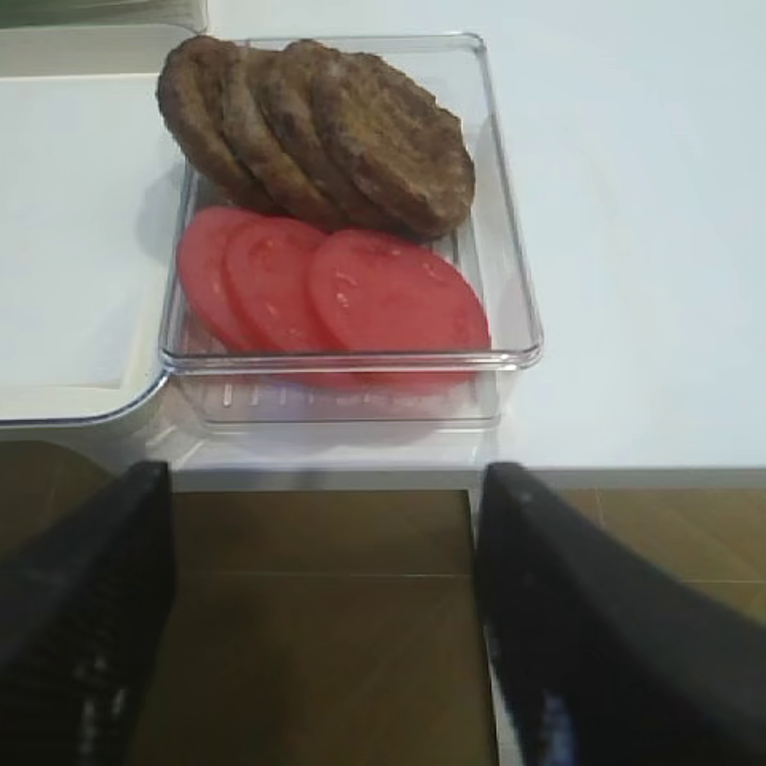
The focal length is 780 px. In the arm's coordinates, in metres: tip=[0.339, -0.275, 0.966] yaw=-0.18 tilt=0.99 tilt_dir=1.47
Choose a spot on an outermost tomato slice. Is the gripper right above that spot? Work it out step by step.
Outermost tomato slice: at (213, 227)
Going straight down, the gripper lands at: (376, 708)
Offset right in the image ≈ -0.053 m
Offset up in the image ≈ 0.160 m
Image right, in the arm's axes = (cos(yaw), sin(yaw)) = (cos(-0.18), sin(-0.18)) = (0.984, -0.179)
Image up, in the arm's axes = (-sin(yaw), cos(yaw)) = (0.179, 0.984)
Move = offset right × image right + offset up × image up = -0.053 × (0.984, -0.179) + 0.160 × (0.179, 0.984) = (-0.024, 0.167) m
New position = tip + move = (0.339, -0.275) + (-0.024, 0.167) = (0.315, -0.108) m
Length of the move = √((-0.024)² + 0.167²) = 0.169 m
Lined up (within 0.02 m)? 0.169 ≥ 0.02, so no
